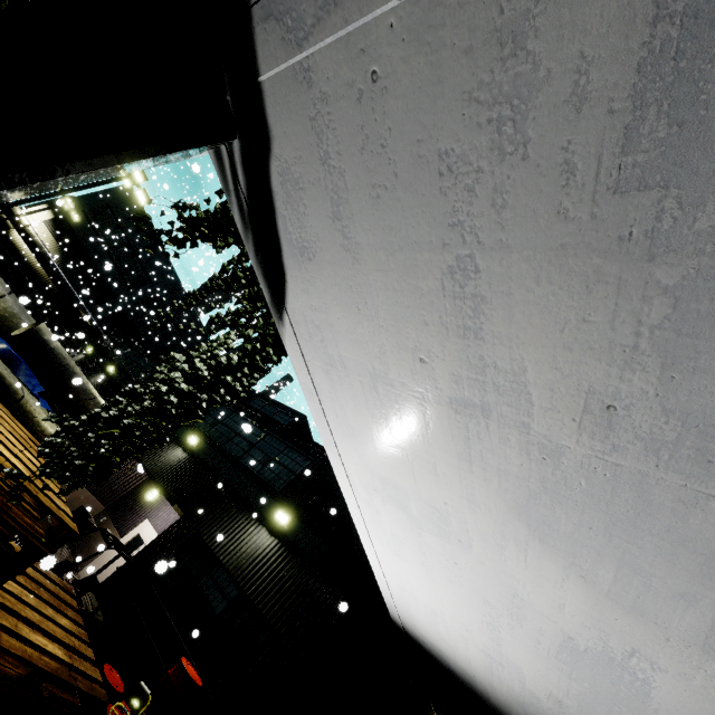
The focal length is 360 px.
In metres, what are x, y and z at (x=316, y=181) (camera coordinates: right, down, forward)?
(-0.24, -1.05, 2.14)

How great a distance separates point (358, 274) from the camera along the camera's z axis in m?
2.33

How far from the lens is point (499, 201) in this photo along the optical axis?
1506 mm

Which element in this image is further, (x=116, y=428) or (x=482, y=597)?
(x=482, y=597)

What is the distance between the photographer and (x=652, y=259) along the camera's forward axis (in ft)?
4.15

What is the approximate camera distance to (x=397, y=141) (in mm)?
1669

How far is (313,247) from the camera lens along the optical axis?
2.48 m

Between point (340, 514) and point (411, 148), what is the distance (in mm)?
9650

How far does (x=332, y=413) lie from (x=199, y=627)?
7991 mm

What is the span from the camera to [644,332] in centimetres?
140

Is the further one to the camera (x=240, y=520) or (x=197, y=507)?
(x=197, y=507)

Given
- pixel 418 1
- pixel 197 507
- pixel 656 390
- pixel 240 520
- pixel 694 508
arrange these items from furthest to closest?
pixel 197 507 → pixel 240 520 → pixel 694 508 → pixel 656 390 → pixel 418 1

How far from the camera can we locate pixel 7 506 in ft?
9.53

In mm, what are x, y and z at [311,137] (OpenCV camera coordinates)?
(-259, -1225, 1995)

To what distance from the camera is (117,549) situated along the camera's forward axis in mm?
7938

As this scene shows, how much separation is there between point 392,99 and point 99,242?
36.3 meters

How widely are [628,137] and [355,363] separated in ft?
6.91

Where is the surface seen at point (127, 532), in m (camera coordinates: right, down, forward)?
(-8.67, 6.60, 13.50)

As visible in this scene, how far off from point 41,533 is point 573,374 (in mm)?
4339

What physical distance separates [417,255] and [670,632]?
271 cm

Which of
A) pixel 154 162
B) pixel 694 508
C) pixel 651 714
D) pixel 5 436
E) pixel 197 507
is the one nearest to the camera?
pixel 694 508

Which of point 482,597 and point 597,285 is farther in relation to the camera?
point 482,597

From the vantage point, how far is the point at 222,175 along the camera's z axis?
9.00 feet
